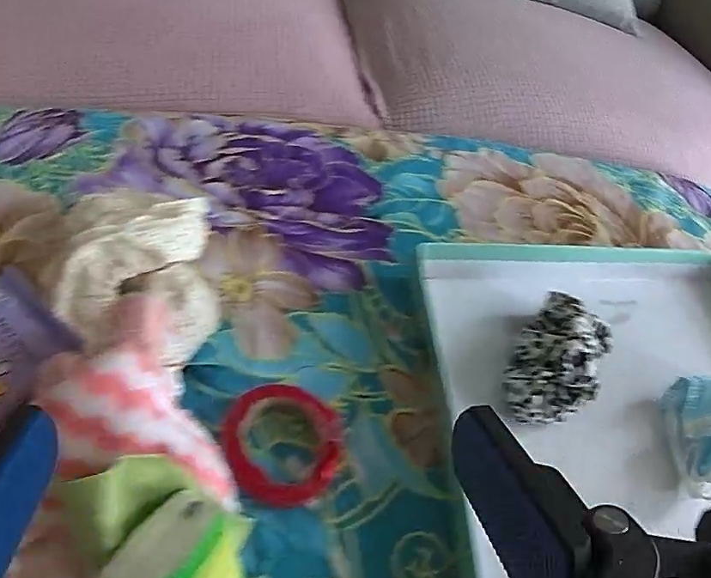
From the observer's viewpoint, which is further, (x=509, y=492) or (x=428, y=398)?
(x=428, y=398)

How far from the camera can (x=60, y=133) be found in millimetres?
329

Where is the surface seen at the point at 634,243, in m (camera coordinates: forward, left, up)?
(0.382, -0.227, 0.033)

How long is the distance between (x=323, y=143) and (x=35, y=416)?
0.317 metres

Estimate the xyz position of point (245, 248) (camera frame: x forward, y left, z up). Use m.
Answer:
(0.302, 0.064, 0.023)

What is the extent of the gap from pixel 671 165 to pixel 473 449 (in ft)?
1.780

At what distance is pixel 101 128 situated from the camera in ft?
1.128

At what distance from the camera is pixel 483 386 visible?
0.913ft

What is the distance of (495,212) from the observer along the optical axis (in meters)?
0.365

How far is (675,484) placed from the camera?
260 millimetres

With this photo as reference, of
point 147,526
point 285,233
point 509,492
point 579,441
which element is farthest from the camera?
point 285,233

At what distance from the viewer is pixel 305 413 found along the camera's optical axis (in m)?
0.241

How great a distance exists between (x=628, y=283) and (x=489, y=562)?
222 mm

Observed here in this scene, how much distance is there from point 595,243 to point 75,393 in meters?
0.356

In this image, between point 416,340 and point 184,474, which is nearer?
point 184,474

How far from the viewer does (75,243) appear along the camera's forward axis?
0.744 feet

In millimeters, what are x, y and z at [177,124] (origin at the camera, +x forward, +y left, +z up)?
(362, 130, 123)

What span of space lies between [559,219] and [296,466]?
0.267 m

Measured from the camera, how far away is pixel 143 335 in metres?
0.181

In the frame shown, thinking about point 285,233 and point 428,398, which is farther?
point 285,233

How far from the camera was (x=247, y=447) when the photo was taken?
233mm

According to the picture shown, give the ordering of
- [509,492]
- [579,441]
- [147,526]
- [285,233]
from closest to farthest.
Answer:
[509,492] → [147,526] → [579,441] → [285,233]
